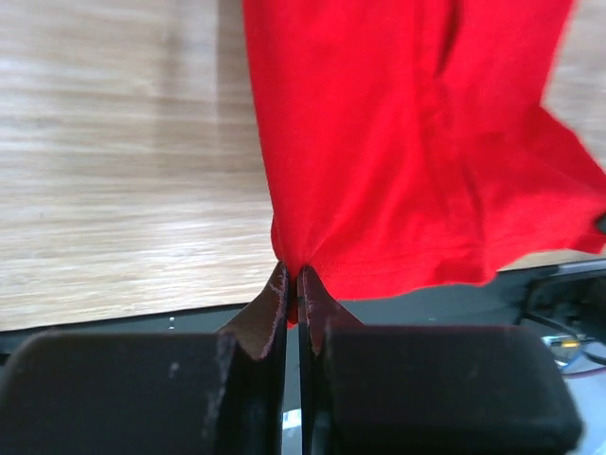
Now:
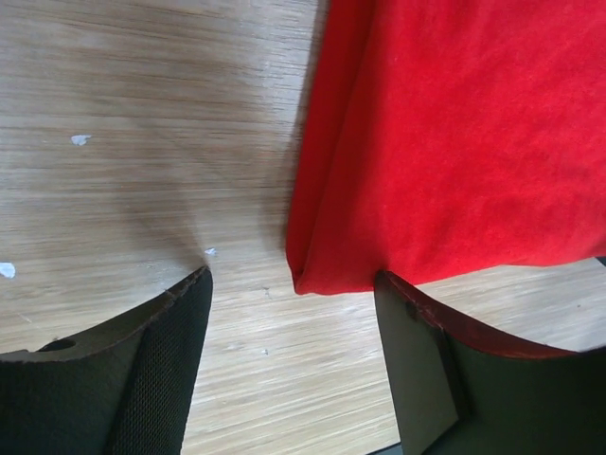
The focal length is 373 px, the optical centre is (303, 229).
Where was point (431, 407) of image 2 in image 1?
on the gripper
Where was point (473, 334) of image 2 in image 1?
on the gripper
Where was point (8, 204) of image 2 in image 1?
out of view
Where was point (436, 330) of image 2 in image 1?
on the gripper
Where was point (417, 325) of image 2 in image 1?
on the gripper
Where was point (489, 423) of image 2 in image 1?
on the gripper
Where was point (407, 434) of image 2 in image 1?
on the gripper
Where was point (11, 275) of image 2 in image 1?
out of view
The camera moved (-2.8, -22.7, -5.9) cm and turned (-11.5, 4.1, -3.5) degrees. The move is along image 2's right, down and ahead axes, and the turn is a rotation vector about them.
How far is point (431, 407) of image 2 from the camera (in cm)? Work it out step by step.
Match in image 1: it moves with the camera, so can't triangulate
Estimated depth ≈ 8.6 cm
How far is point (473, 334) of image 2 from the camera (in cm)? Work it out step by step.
Match in image 1: it moves with the camera, so can't triangulate
Estimated depth ≈ 8.0 cm
